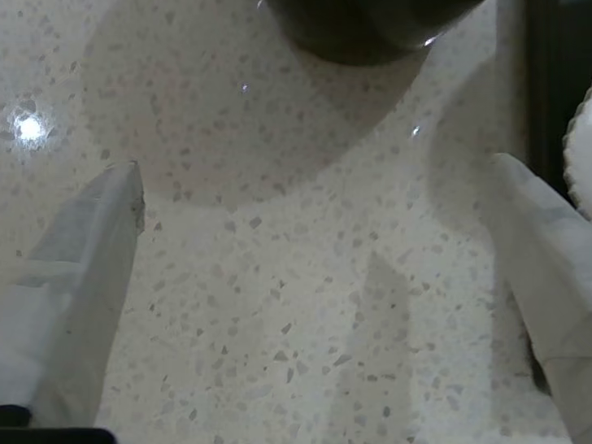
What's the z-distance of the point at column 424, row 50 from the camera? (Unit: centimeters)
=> 18.6 centimeters
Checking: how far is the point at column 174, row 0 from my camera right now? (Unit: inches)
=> 7.4 inches
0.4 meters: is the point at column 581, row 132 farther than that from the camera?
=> no
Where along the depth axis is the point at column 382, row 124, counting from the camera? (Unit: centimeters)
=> 17.9 centimeters
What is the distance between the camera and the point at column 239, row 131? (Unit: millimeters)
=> 176 millimeters
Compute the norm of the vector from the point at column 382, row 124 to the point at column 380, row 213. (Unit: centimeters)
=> 3.1 centimeters
